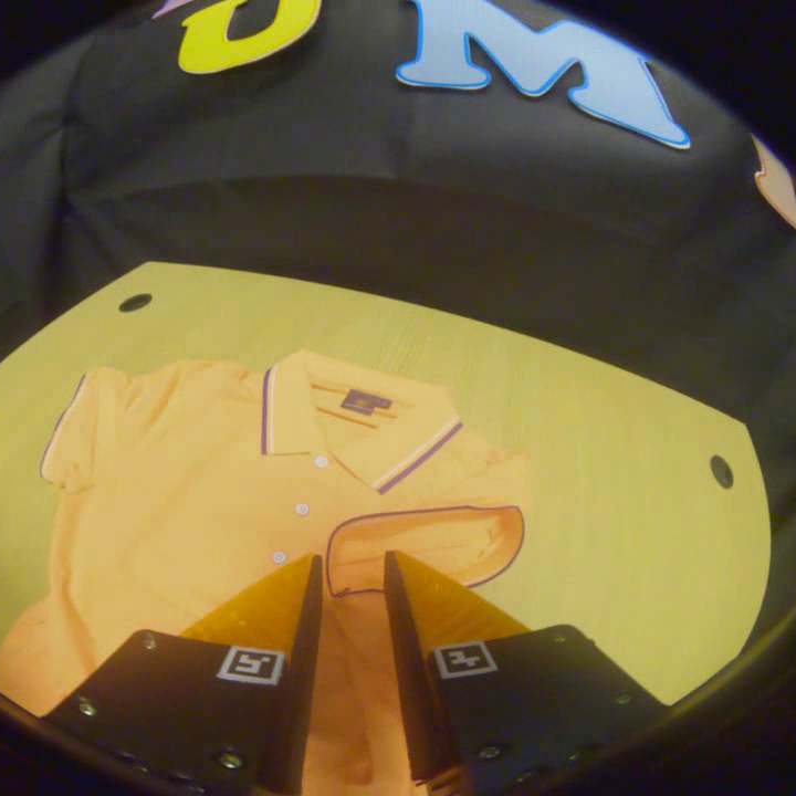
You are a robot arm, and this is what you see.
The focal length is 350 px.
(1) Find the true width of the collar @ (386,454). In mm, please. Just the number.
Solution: 153
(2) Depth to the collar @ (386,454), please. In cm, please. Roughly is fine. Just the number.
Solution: 26
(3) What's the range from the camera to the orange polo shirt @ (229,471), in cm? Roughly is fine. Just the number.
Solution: 24
